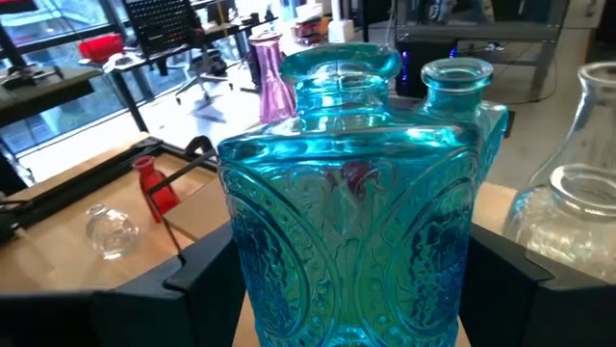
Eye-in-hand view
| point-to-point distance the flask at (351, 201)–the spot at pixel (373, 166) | 0.009 meters |
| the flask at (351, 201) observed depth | 0.063 meters |
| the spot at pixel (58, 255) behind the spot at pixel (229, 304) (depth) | 0.438 meters |
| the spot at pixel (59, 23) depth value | 2.925 meters |
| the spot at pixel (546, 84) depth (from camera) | 2.728 meters |
